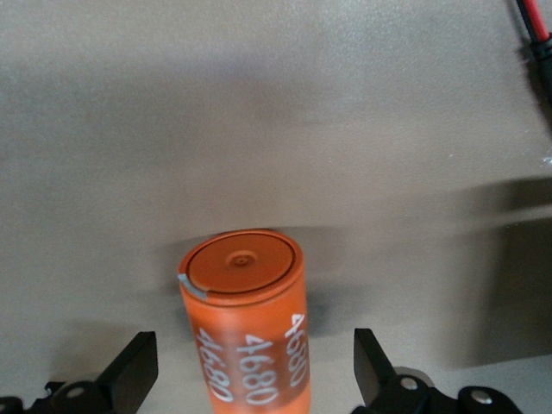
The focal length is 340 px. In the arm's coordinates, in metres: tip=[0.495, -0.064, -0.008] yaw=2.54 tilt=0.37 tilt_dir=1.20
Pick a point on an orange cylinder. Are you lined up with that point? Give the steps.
Orange cylinder: pixel (247, 328)
Spot straight below the gripper: (257, 332)
Error right in the picture ≈ -0.003 m
Error up in the picture ≈ 0.047 m
Picture right, in the arm's axes = (cos(yaw), sin(yaw)) = (cos(2.54), sin(2.54)) = (-0.824, 0.566)
Picture up, in the arm's axes = (-sin(yaw), cos(yaw)) = (-0.566, -0.824)
Move = error right × picture right + error up × picture up = -0.003 × (-0.824, 0.566) + 0.047 × (-0.566, -0.824) = (-0.024, -0.040) m
Target = tip + move = (0.495, -0.064) + (-0.024, -0.040) = (0.471, -0.104) m
Distance to move = √((-0.024)² + (-0.040)²) = 0.047 m
Lined up (within 0.02 m)? 0.047 ≥ 0.02, so no
